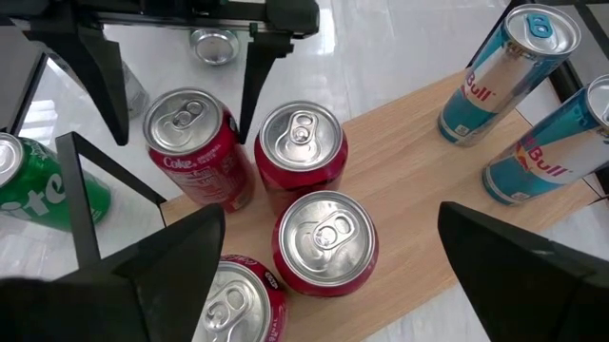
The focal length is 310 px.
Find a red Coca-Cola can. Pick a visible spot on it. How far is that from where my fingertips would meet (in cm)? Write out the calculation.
Where the fingertips would meet: pixel (334, 222), depth: about 10.9 cm
Red Coca-Cola can: pixel (195, 150), depth: about 19.8 cm
Ahead = object depth - fingertip depth = 19.8 - 10.9 = 8.9 cm
Right of the fingertips: about -8.0 cm
Down from the fingertips: about -3.1 cm
Straight-line distance = sqrt(ahead^2 + right^2 + down^2) = sqrt(8.9^2 + (-8.0)^2 + (-3.1)^2) = 12.4 cm
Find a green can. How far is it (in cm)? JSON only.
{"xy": [32, 190], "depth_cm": 25.9}
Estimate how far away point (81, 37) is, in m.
0.166
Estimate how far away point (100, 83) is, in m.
0.180
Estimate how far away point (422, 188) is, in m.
0.316
